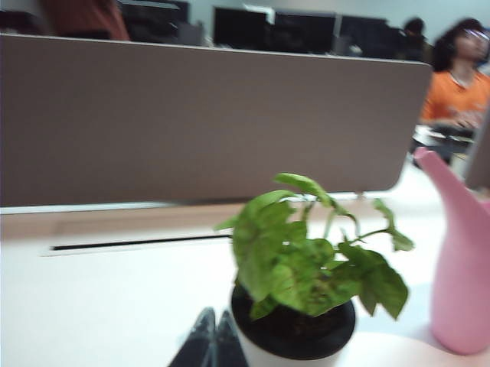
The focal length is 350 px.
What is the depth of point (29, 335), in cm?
45.5
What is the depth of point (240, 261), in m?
0.280
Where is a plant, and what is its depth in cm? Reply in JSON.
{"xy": [310, 275], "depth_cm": 27.6}
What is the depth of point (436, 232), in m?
0.782
